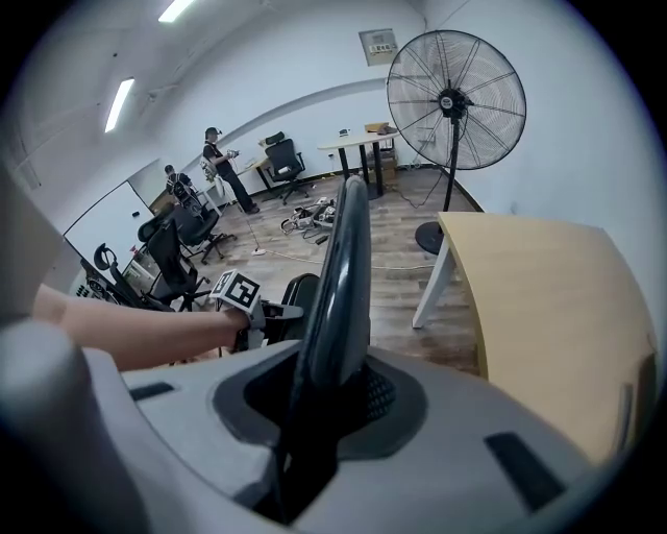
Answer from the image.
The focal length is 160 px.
(1) How far from the camera would you say the backrest located at (283,159) is (m)? Format: JSON
Solution: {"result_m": 2.48}
(2) Could you estimate how far the spot at (248,312) is from the camera (m)? Format: JSON
Solution: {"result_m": 0.27}
(3) Find the depth of the spot at (249,169). Give it in m. Format: JSON
Solution: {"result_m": 2.41}
(4) What distance separates the spot at (208,192) from the camera (m)? Format: JSON
Solution: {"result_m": 3.36}
(5) Let me check the distance from the backrest located at (283,159) to the spot at (208,192). Give it in m. Format: JSON
Solution: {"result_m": 2.48}
